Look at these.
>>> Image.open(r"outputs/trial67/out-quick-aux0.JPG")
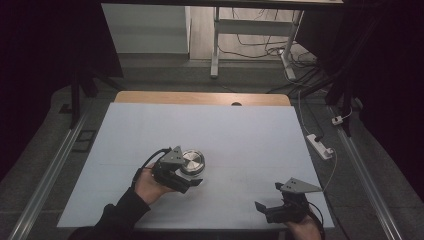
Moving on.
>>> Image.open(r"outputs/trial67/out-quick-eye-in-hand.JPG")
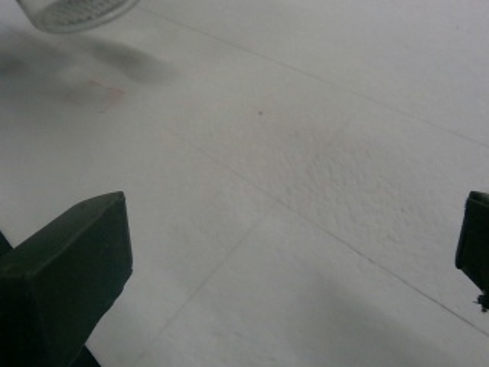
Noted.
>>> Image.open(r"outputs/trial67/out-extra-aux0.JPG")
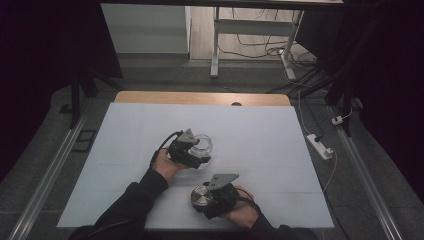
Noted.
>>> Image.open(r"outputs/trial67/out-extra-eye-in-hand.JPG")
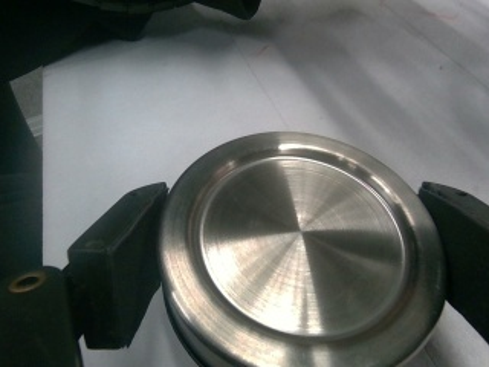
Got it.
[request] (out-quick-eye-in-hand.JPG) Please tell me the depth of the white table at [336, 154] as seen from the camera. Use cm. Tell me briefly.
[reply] 18.9 cm.
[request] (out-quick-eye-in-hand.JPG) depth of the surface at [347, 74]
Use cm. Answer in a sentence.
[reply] I'd say 22.6 cm.
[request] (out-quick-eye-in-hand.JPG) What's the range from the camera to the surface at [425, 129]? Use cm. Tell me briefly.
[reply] Approximately 18.8 cm.
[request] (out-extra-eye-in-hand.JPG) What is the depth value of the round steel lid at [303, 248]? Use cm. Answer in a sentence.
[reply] I'd say 7.5 cm.
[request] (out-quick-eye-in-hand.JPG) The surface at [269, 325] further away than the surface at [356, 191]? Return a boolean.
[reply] false
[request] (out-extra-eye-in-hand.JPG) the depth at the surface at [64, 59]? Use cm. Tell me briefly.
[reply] Around 19.7 cm.
